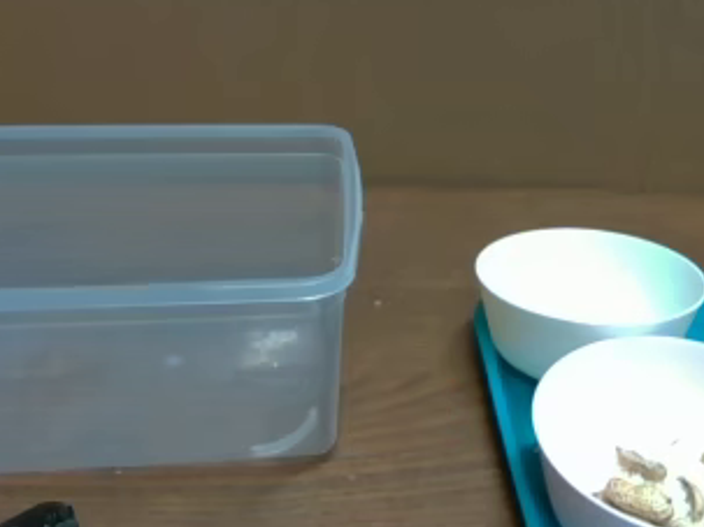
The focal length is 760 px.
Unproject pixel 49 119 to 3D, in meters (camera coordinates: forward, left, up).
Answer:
(0.625, 0.233, 0.112)

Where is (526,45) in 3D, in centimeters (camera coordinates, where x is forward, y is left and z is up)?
(55.7, -13.1, 16.4)

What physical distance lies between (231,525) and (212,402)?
0.051 metres

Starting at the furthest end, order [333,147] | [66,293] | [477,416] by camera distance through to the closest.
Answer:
[333,147], [477,416], [66,293]

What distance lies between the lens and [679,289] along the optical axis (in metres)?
0.386

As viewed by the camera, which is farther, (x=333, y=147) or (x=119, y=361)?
(x=333, y=147)

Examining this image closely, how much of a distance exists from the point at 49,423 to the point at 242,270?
0.580 ft

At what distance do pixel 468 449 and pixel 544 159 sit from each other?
0.321 meters

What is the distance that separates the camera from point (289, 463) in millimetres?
345

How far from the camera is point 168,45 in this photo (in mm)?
584

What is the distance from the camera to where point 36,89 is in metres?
0.613

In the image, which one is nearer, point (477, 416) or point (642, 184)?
point (477, 416)

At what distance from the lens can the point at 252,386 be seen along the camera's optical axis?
1.048 ft

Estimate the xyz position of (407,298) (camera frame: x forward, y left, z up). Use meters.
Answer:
(0.465, -0.035, -0.022)

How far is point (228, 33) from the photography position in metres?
0.575

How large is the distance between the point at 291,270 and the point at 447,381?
13.9cm

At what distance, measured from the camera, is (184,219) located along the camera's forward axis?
466 mm

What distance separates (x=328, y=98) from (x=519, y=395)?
1.023 feet

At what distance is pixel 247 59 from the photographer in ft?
1.914

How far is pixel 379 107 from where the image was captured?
23.26 inches

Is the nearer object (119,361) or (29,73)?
(119,361)

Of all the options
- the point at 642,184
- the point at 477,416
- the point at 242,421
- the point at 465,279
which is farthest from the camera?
the point at 642,184

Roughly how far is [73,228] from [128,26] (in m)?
0.188
